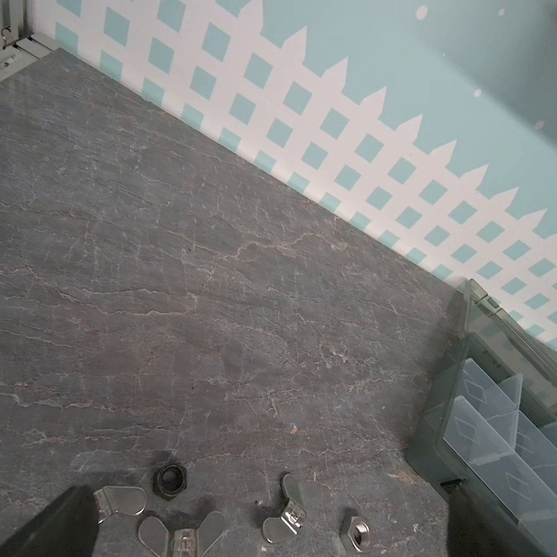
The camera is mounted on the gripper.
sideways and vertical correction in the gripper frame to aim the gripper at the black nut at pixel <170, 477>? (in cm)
left by 6.6, down by 12.4
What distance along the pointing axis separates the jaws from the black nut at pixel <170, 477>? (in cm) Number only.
11.2
